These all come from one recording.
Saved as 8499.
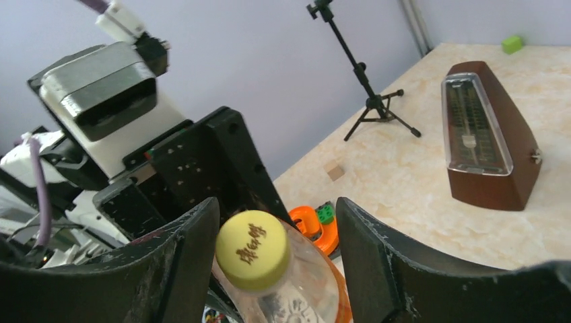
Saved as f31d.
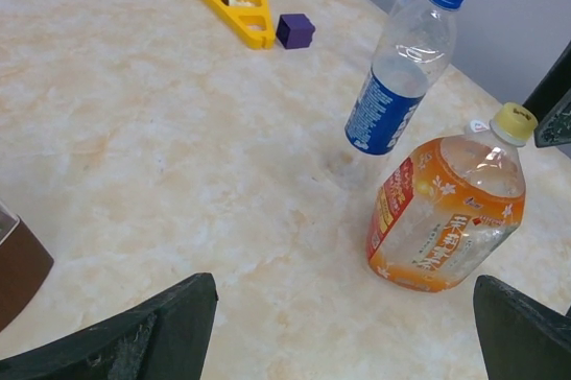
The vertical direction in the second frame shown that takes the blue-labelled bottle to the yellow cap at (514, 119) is down.
